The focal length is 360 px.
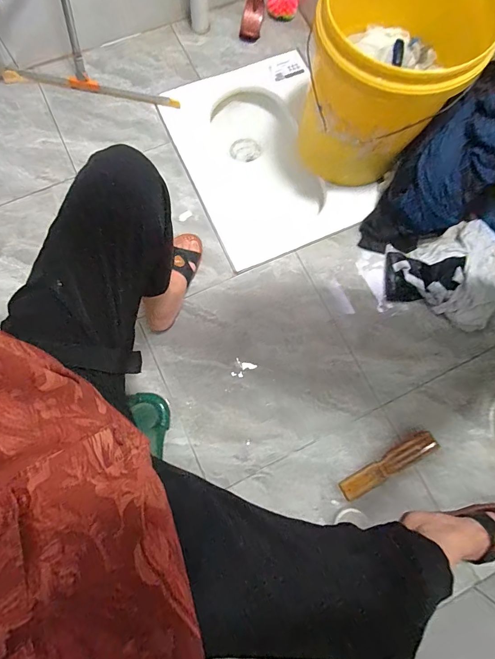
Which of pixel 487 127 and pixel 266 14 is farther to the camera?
pixel 266 14

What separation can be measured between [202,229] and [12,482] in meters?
0.728

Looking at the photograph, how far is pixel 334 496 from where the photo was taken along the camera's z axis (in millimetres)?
754

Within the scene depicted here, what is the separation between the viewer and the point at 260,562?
0.474 metres

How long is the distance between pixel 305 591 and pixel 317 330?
0.492 meters

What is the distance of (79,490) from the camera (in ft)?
0.714

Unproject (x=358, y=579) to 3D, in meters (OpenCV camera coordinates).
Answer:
(0.132, 0.299, 0.469)

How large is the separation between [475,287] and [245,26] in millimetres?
885

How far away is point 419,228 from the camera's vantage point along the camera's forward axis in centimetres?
81.5

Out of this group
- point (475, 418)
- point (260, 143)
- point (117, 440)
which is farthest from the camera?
point (260, 143)

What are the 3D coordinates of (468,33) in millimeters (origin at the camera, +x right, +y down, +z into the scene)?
(456, -614, 712)

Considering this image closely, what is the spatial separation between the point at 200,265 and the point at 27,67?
709 millimetres

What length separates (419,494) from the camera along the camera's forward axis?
0.781m

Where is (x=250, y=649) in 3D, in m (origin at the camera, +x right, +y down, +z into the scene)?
(0.002, 0.348, 0.426)

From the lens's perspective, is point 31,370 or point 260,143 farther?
point 260,143

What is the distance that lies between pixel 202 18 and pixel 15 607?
1.280m

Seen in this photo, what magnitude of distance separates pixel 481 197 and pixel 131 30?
0.982m

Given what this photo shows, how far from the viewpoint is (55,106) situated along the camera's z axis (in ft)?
2.782

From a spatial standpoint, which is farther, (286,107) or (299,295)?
(286,107)

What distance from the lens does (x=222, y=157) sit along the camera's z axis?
103.8cm

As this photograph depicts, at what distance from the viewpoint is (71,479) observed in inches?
8.53

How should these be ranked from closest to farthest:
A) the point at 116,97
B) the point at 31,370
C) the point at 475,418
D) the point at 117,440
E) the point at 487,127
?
1. the point at 31,370
2. the point at 117,440
3. the point at 487,127
4. the point at 475,418
5. the point at 116,97

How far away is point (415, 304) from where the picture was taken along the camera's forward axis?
83.4 centimetres
